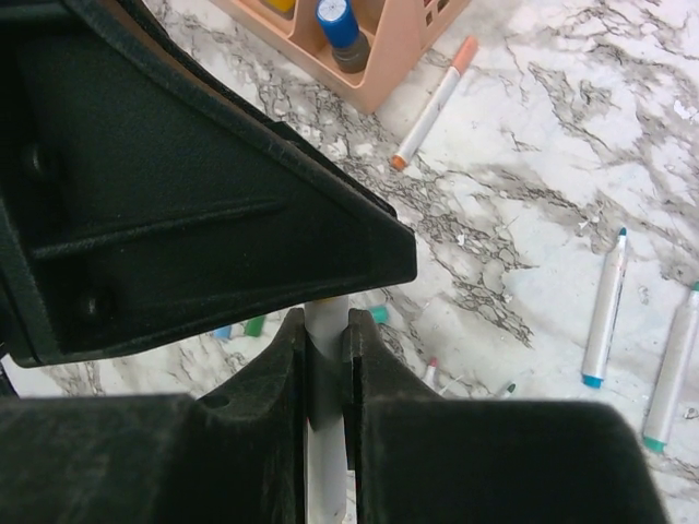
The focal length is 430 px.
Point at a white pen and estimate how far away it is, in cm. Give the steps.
Pixel: (615, 264)
Edge pixels: (590, 385), (622, 228)
Size in pixels = √((622 − 590)² + (385 − 228)²) = 160 px
True size ≈ 11.0 cm
Depth = focal length × true size ÷ size in pixels = 430 × 11.0 ÷ 160 = 29.6 cm
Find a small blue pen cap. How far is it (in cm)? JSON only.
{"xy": [335, 16], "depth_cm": 31.6}
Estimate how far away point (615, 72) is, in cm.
32.2
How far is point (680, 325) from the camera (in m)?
0.279
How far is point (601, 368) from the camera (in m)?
0.282
